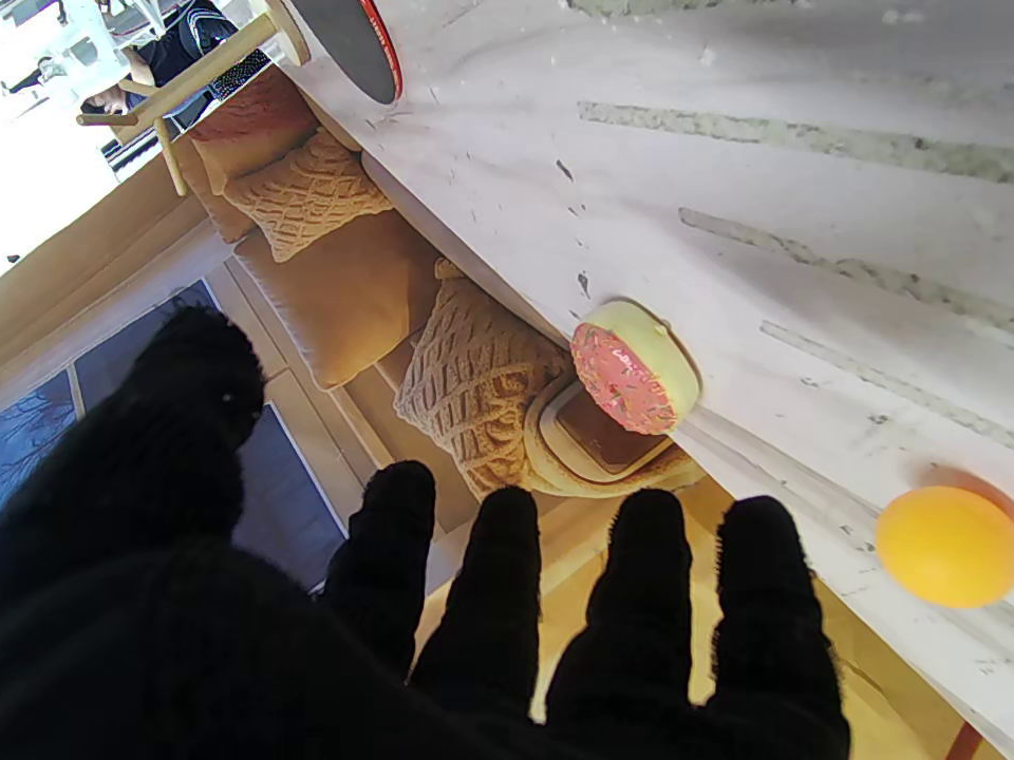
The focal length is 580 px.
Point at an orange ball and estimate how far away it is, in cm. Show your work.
Position in the image: (949, 545)
Endpoints: (934, 603), (967, 490)
Size in pixels = √((967 - 934)² + (603 - 490)²) = 118 px
True size ≈ 3.9 cm
Distance = focal length × true size / size in pixels = 580 × 3.9 / 118 = 19.2 cm
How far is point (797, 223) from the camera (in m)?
0.177
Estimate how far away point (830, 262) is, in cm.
17.7
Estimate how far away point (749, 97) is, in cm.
16.1
